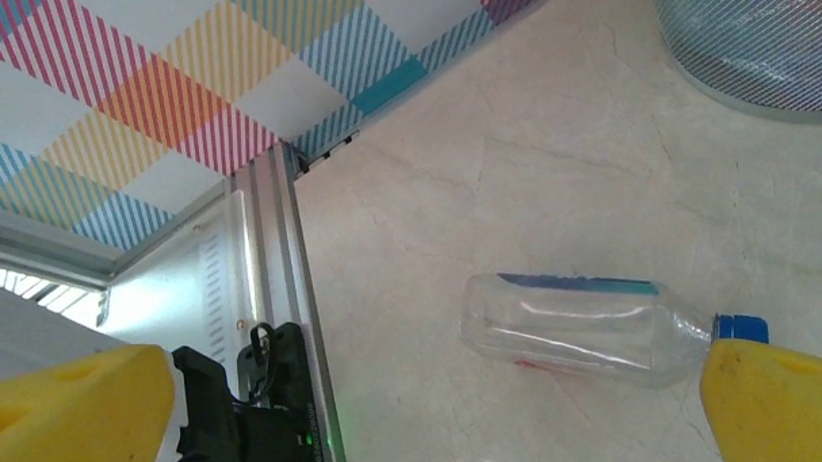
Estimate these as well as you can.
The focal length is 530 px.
How far does the TCP still need to travel forward to reach the level of the blue-capped bottle @ column 620, row 329?
=> roughly 0.16 m
How far do the fingertips need to slide left or right to match up with the blue-capped bottle @ column 620, row 329?
=> right by 0.11 m
